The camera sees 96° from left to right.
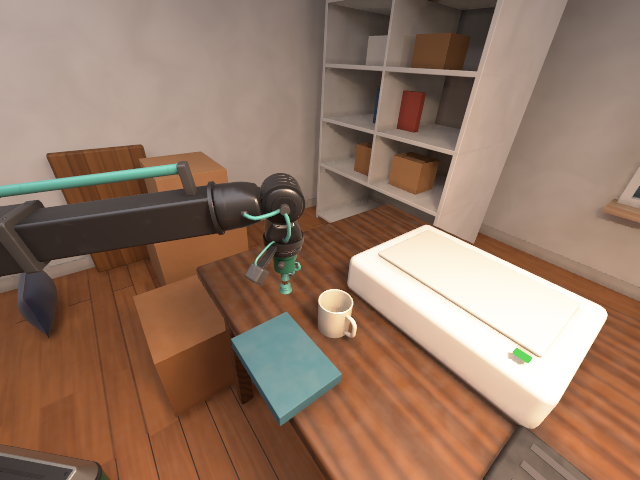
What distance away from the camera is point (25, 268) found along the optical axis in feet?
1.288

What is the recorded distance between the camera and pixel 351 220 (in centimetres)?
133.8

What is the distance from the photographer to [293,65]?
95.33 inches

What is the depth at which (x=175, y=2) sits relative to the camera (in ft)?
5.874

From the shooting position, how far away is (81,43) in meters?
1.623

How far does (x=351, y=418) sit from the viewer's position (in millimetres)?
588

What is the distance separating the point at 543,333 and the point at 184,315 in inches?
50.76

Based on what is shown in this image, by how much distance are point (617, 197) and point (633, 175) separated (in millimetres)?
165

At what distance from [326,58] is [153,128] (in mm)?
1403

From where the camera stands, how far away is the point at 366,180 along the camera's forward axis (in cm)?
235.4

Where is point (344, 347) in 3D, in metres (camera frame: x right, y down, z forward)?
(0.062, 0.274, 0.735)

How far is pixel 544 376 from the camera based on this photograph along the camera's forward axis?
1.786 ft

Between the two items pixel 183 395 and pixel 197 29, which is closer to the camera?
pixel 183 395

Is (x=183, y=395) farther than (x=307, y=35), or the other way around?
(x=307, y=35)

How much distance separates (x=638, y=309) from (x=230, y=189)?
2.933 m

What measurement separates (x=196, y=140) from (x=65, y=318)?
1.448 meters

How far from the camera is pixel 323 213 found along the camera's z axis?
2972 mm

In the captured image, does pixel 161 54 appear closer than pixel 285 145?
Yes

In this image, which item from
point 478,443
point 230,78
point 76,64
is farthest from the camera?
point 230,78

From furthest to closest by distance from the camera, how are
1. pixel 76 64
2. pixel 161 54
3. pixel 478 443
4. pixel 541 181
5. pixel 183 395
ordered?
pixel 541 181 > pixel 161 54 > pixel 76 64 > pixel 183 395 > pixel 478 443

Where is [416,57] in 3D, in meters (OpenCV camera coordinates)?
(0.613, -1.160, 1.832)

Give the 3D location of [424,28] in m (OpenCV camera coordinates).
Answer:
(0.700, -1.416, 1.929)

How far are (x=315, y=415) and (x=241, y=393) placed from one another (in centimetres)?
85.1
